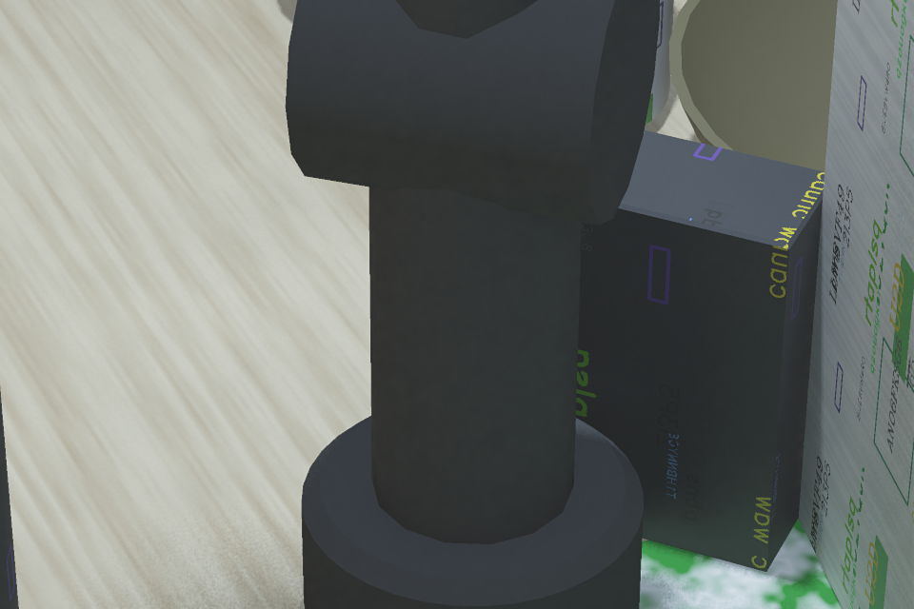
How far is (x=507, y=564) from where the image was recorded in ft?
2.38

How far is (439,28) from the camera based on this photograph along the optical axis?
0.66 meters

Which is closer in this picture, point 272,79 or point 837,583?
point 837,583

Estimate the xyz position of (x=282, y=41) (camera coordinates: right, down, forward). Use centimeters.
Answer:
(-4.8, -7.2, 97.5)

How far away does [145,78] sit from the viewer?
0.96 meters

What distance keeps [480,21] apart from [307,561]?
0.14 metres

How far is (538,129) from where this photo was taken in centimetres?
66.3

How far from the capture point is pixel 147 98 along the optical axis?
0.95m

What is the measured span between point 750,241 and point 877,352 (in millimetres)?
36

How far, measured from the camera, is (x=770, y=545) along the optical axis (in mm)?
777

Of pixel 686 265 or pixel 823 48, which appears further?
pixel 823 48

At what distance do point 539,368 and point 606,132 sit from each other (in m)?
0.06

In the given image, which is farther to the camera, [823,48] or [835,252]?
[823,48]

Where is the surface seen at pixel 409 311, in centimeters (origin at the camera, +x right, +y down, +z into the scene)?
(-0.9, 0.1, 70.4)

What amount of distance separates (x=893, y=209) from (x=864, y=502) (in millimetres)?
75

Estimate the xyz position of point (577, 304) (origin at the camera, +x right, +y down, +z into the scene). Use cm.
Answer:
(2.4, 0.0, 72.0)

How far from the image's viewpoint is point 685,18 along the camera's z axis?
893 millimetres

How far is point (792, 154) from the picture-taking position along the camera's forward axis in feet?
2.98

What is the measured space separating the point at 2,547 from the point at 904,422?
185mm

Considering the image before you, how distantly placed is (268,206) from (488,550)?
0.652 feet

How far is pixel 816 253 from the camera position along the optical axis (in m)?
0.75
